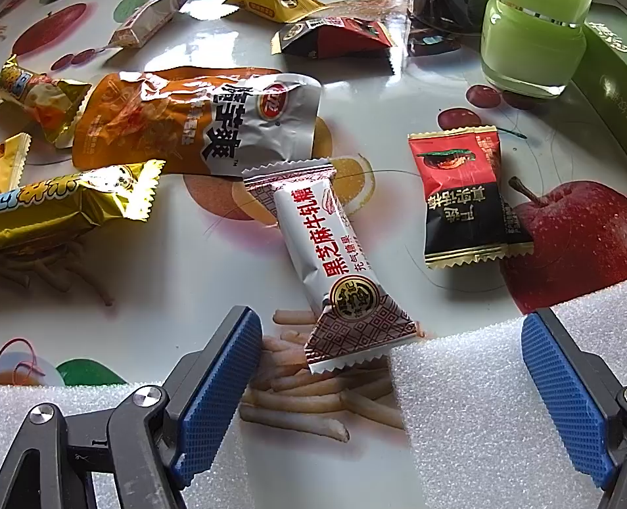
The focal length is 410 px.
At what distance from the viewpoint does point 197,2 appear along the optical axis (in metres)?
0.249

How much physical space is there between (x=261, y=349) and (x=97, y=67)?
0.215m

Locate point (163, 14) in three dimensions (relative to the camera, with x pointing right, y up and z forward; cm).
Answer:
(-11.0, 15.5, 22.6)

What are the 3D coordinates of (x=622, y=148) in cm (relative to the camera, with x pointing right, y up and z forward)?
(15.2, 5.0, 15.3)

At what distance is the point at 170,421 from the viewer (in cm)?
7.5

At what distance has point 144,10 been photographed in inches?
8.47

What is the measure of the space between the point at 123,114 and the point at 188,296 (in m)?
0.095

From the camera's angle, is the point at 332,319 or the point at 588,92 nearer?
the point at 332,319

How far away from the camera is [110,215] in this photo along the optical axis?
136 mm

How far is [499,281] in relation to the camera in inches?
5.05

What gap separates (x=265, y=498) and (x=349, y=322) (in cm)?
5.9

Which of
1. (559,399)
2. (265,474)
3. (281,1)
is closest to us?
(559,399)

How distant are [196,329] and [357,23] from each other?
0.568 ft

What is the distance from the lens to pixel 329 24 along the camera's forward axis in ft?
0.596

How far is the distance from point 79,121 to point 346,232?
0.150 metres

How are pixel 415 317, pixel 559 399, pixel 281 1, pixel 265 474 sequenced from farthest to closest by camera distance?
pixel 281 1, pixel 415 317, pixel 265 474, pixel 559 399

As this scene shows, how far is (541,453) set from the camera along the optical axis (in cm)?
9.4

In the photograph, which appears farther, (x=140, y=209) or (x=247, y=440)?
(x=140, y=209)

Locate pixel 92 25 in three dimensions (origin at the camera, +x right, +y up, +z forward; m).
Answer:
(-0.190, 0.173, 0.254)

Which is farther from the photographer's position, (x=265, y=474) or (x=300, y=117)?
(x=300, y=117)

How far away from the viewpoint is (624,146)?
5.94 inches

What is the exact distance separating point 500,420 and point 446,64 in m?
0.175

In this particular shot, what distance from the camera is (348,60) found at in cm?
19.4
